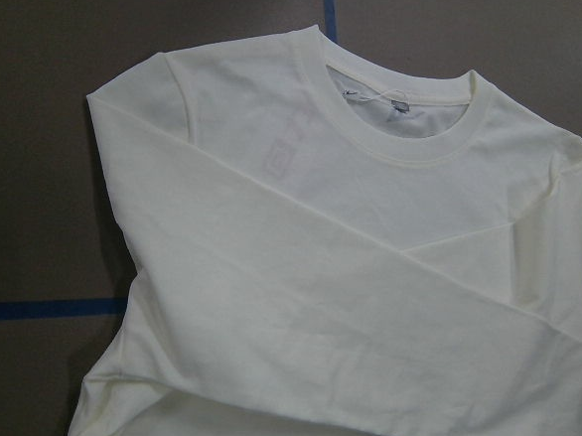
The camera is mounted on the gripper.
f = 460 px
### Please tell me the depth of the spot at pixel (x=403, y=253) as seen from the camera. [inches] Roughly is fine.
The spot at pixel (x=403, y=253) sits about 15 in away.

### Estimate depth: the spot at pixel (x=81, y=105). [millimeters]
The camera is 302 mm from the spot at pixel (x=81, y=105).

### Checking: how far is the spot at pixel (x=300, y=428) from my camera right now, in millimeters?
I'd say 309 mm.

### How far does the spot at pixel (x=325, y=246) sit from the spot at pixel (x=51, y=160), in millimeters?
Best guess: 193 mm.

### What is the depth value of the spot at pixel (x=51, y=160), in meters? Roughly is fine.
0.29 m from the camera.

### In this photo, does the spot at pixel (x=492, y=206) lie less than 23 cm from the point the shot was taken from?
no

